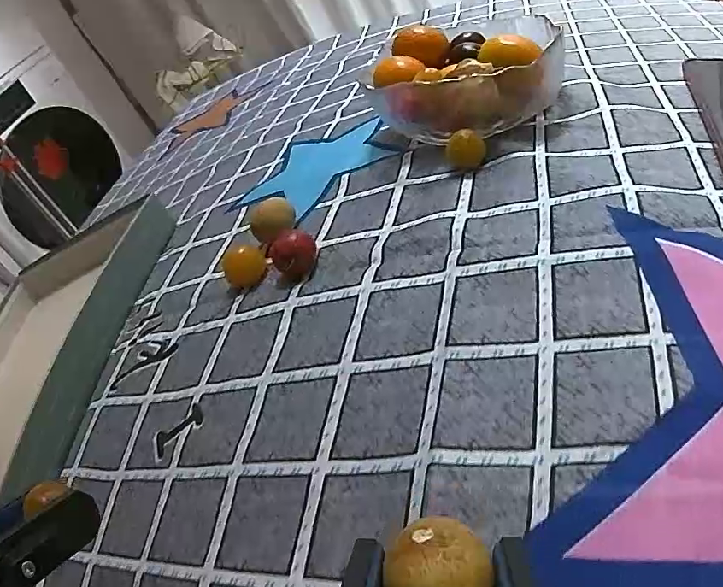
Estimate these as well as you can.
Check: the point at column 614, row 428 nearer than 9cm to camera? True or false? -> False.
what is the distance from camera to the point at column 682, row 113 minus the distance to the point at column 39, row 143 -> Approximately -112.9cm.
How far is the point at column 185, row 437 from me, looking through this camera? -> Approximately 21.9cm.
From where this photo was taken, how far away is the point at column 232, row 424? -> Approximately 21.1cm.
